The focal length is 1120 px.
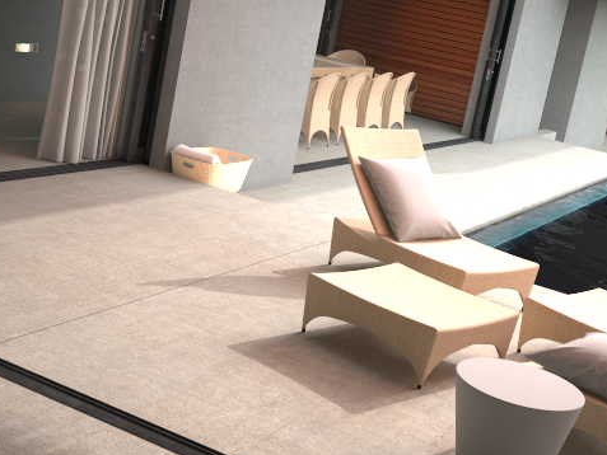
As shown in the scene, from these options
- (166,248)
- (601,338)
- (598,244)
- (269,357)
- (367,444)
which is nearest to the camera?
(367,444)

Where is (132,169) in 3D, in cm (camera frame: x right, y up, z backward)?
(-126, 43, -828)

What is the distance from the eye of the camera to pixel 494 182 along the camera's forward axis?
12.7 m

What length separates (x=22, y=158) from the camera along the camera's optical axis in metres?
7.85

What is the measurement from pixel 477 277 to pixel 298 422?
2.02 metres

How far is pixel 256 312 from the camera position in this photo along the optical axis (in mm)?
5620

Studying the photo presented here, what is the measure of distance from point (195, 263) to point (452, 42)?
1511 centimetres

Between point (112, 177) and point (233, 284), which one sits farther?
point (112, 177)

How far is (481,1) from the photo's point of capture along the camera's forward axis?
2017 cm

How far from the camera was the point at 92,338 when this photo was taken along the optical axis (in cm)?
484

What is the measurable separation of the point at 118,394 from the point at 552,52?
14138 millimetres

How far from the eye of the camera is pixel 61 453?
12.3 ft

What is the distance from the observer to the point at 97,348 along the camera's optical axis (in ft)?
15.6

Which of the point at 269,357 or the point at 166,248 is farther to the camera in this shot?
the point at 166,248

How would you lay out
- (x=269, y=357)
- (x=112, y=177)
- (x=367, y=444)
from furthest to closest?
1. (x=112, y=177)
2. (x=269, y=357)
3. (x=367, y=444)

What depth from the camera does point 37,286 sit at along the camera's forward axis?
5.36 m

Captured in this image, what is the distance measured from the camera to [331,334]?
550 cm

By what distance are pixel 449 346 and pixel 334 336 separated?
2.19ft

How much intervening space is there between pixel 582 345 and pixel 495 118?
37.3 feet

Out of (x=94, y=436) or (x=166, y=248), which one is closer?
(x=94, y=436)

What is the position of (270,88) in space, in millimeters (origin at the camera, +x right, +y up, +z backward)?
(-284, 1194, -9586)

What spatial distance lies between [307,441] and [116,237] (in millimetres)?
2561

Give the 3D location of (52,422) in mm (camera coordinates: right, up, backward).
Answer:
(-877, -682, -3945)
